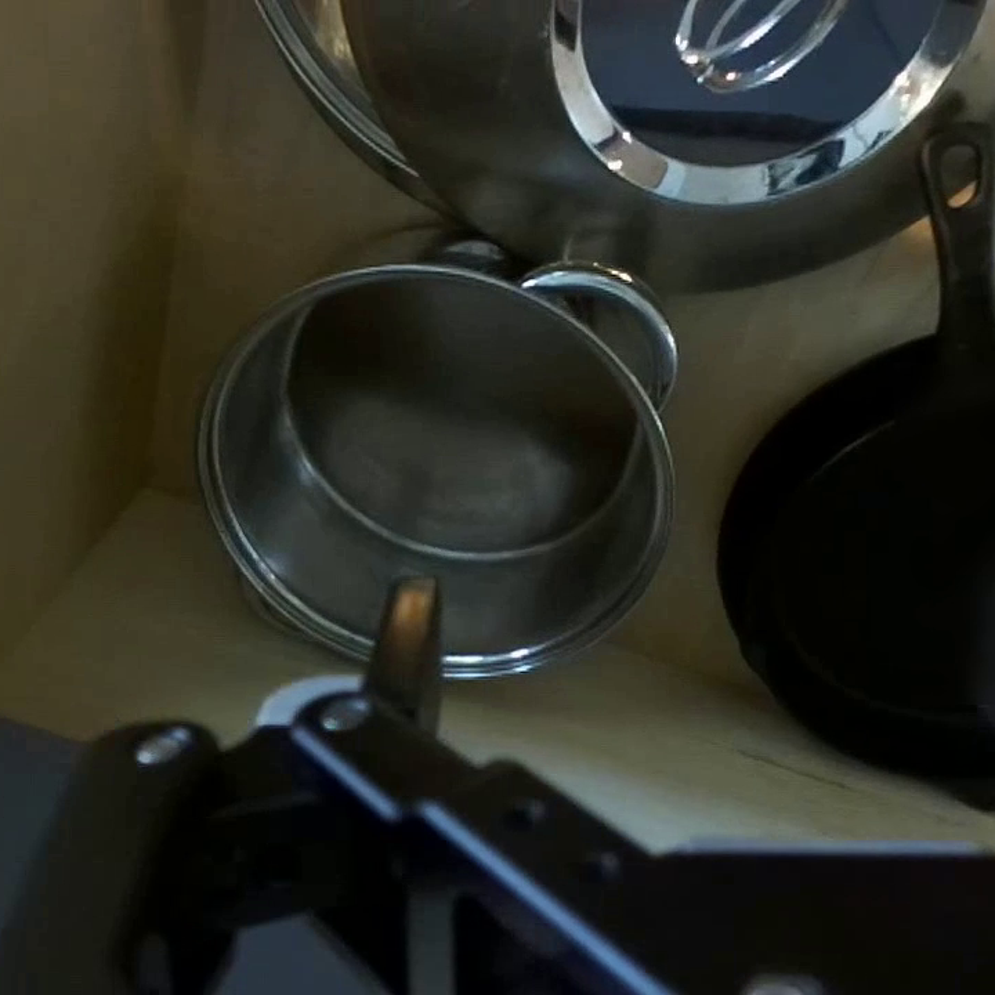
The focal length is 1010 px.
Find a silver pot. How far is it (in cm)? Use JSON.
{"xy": [458, 429], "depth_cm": 53.6}
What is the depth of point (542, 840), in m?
0.087
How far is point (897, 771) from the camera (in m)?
0.566
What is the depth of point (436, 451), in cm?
54.4
